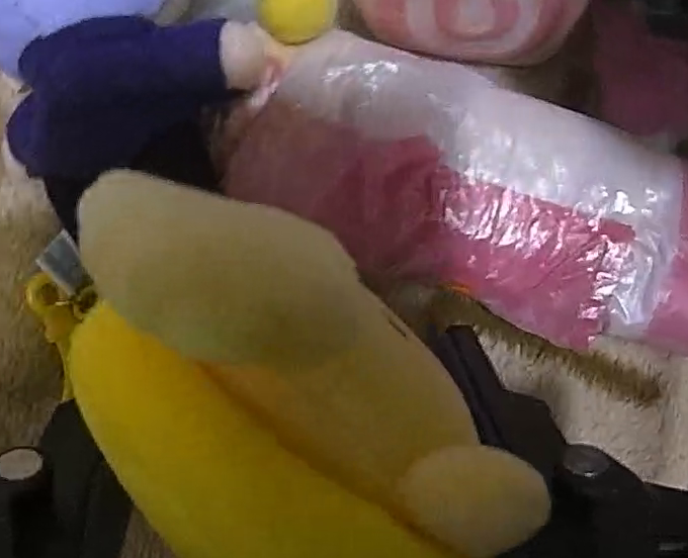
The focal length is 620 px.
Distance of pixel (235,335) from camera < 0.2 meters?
yes
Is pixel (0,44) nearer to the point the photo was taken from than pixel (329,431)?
no
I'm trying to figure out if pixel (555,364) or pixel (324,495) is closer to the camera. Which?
pixel (324,495)
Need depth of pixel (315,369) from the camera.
roughly 0.071 meters
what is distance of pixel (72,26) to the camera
roughly 0.104 meters
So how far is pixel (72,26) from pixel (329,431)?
roughly 0.089 meters
